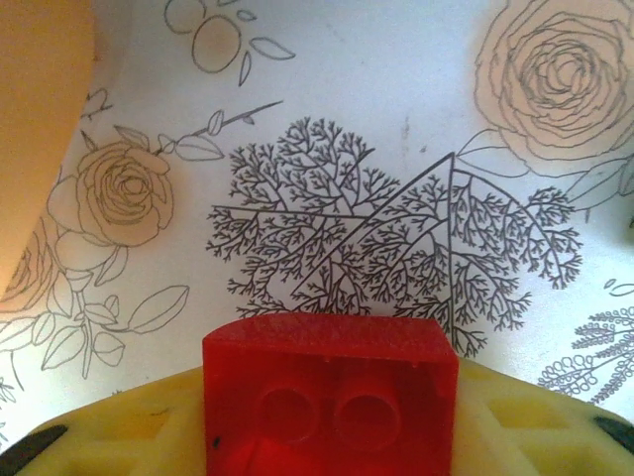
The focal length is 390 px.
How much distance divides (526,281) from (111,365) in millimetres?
108

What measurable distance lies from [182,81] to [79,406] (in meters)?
0.092

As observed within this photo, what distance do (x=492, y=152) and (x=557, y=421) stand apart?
0.177ft

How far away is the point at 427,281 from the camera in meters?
0.091

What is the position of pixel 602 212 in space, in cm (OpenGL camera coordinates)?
(6.2, 0.6, -8.4)

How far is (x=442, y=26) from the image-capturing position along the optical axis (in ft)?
0.270

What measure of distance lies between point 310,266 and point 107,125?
0.199 feet

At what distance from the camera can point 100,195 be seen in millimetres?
97

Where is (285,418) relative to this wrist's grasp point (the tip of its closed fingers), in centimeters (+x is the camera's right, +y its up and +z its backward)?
(-0.8, 0.0, 2.1)

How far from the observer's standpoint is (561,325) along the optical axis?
3.50 inches

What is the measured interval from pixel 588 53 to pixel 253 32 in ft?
0.237

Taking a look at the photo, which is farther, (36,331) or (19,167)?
(36,331)

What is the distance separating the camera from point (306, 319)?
0.089 meters

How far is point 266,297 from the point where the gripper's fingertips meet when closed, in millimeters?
25

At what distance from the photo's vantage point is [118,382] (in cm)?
10.4

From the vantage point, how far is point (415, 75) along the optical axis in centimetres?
8.4

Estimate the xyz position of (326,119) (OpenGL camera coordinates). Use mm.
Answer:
(1, 27, -88)

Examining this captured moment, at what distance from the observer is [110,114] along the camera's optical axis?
0.093 metres

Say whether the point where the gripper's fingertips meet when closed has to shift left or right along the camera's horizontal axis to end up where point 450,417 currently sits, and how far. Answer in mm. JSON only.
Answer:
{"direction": "right", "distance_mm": 22}

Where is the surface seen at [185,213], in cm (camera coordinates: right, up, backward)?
(-3.3, 0.6, -9.5)

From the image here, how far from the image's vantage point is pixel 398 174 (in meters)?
0.088

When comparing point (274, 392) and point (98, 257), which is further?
point (98, 257)

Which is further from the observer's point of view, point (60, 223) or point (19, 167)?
point (60, 223)
